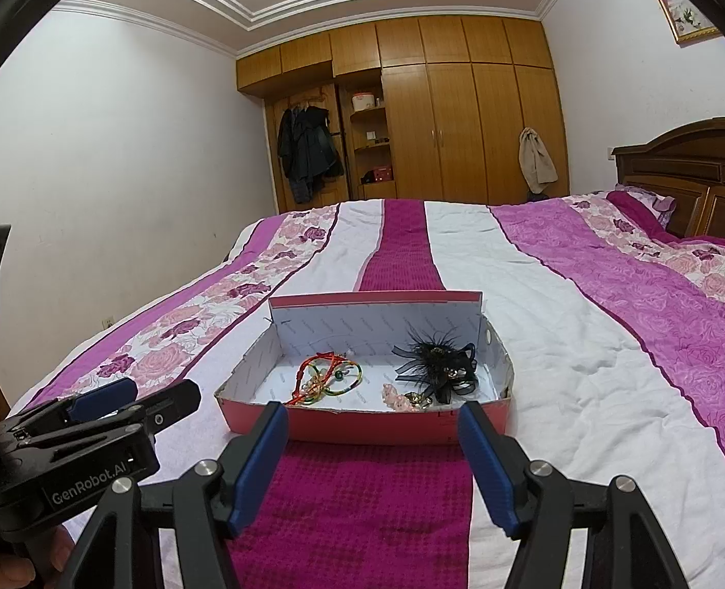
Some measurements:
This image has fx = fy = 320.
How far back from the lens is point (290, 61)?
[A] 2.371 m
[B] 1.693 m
A
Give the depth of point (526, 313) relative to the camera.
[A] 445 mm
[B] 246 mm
A
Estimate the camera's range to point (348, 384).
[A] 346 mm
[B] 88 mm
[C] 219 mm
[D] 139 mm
A
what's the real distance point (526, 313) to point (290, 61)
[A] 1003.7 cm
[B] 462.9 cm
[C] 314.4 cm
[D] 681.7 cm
C
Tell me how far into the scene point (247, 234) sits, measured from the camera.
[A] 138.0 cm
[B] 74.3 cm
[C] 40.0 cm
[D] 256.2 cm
A
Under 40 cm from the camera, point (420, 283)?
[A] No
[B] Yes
A
